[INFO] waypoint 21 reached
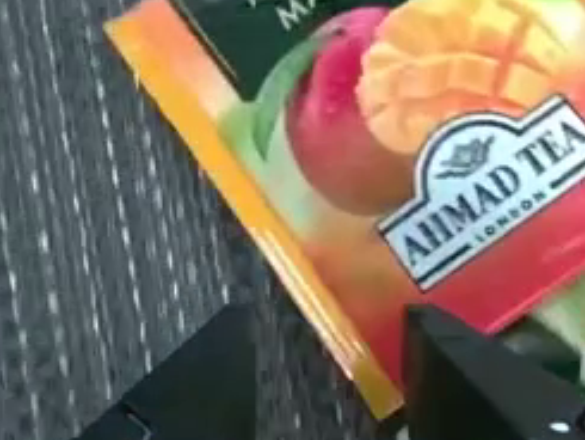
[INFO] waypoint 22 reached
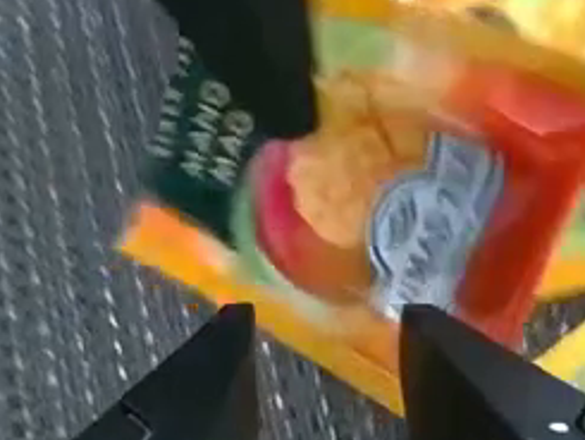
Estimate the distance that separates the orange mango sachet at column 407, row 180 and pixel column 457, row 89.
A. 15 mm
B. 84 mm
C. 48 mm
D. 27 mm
A.

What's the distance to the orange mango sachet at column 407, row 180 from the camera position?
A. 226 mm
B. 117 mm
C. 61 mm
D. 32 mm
B.

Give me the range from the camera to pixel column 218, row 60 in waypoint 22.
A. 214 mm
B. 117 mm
B.

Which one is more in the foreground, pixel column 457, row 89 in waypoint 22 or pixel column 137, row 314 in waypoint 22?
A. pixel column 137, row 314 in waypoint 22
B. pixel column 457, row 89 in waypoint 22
B.

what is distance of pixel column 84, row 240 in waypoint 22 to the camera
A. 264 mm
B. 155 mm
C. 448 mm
B.

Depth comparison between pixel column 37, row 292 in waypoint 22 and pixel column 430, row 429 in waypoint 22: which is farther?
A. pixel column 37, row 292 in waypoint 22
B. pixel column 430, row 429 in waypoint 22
A.

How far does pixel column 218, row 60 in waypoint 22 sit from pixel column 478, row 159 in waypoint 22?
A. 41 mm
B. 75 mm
A.

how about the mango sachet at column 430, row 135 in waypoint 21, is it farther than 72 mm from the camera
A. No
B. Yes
B.

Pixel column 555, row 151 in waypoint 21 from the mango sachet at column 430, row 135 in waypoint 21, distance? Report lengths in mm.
18 mm

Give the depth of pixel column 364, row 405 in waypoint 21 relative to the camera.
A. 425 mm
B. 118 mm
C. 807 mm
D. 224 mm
B.

